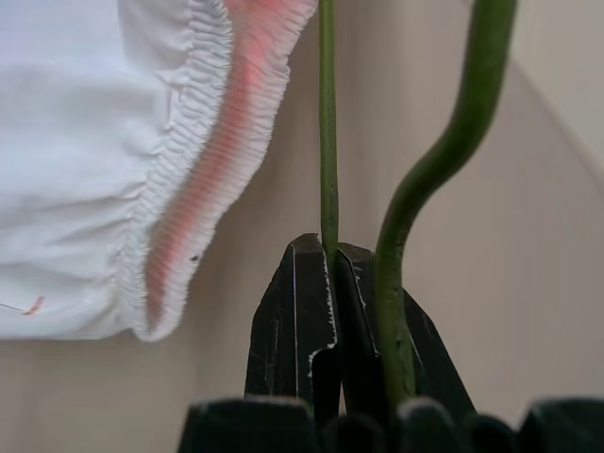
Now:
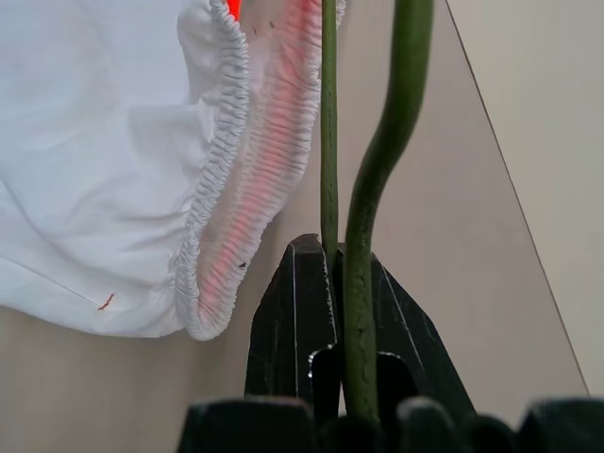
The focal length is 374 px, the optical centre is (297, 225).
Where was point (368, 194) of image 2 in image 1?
on the gripper
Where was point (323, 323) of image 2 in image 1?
on the gripper
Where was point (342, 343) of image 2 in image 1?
on the gripper
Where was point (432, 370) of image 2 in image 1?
on the gripper
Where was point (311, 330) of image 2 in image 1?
on the gripper
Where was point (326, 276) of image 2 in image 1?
on the gripper
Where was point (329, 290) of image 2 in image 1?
on the gripper
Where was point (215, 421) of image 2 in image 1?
on the gripper
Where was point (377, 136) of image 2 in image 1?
on the gripper
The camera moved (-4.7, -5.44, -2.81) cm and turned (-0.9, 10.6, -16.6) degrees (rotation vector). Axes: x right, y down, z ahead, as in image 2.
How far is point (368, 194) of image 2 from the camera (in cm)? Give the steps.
In image 1: it moves with the camera, so can't triangulate
Depth by eye ≈ 6.3 cm
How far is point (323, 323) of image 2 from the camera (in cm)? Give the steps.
In image 1: it moves with the camera, so can't triangulate
Depth by eye ≈ 6.2 cm
